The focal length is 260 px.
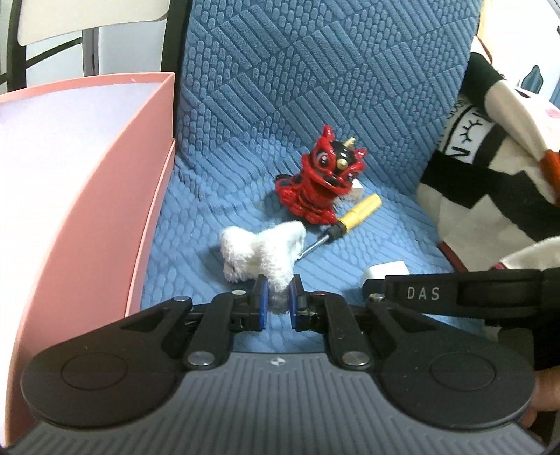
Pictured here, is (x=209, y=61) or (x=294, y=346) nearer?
(x=294, y=346)

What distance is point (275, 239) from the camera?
0.551ft

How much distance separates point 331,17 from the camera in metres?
0.232

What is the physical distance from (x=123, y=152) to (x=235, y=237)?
0.317 ft

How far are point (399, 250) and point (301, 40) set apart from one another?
27.2 cm

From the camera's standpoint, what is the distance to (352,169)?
24.8 centimetres

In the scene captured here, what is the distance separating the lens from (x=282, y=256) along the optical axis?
0.516 ft

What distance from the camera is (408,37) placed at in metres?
0.245

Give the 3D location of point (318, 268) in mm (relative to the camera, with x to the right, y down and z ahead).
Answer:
(38, 47, 251)

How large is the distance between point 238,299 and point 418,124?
1.139ft

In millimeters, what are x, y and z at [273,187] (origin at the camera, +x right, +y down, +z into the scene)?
(-7, -40, 325)

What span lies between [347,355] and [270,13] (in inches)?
12.17

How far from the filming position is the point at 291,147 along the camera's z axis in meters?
0.337

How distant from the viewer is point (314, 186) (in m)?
0.258

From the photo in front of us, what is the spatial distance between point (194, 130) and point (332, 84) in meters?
0.177

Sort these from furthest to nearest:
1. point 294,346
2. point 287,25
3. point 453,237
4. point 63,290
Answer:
1. point 453,237
2. point 287,25
3. point 294,346
4. point 63,290

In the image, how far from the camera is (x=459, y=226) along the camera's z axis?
295mm

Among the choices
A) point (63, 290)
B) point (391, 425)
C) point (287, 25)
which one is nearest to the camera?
point (391, 425)

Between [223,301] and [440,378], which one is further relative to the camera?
[223,301]

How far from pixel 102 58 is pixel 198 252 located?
5.726 feet

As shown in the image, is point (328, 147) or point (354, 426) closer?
point (354, 426)

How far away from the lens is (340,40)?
9.88 inches

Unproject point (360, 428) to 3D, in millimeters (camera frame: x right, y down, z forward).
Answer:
(16, 40, 37)
